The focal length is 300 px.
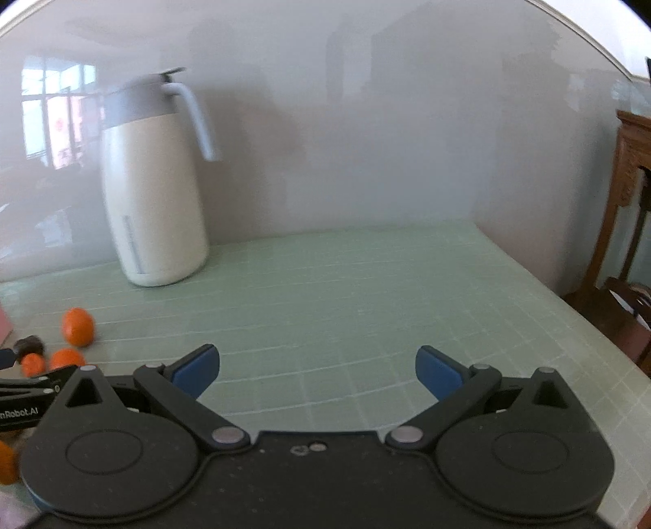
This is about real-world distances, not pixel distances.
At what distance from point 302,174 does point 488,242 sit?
0.332 meters

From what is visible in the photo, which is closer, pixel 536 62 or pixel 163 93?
pixel 163 93

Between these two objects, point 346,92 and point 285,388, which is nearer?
point 285,388

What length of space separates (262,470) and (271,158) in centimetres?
44.8

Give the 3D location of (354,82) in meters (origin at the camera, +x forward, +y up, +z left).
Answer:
(0.397, 0.299, -0.053)

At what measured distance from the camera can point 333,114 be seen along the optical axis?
16.41 inches

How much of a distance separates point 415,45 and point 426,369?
0.503 meters

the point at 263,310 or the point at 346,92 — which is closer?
the point at 263,310

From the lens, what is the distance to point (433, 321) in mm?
294

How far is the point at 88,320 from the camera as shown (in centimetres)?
25.4

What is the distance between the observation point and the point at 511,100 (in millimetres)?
438

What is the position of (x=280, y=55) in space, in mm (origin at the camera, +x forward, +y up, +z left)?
(358, 327, 57)

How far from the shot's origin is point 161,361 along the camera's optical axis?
0.251 m

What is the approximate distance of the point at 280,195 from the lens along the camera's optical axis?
46.4cm

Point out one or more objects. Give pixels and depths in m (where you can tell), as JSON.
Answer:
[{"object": "fruits", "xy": [77, 326], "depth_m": 0.241}, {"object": "wooden chair", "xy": [627, 211]}]

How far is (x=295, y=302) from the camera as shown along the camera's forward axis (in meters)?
0.330

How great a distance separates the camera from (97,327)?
0.288 meters

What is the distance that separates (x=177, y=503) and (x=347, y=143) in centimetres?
48.1
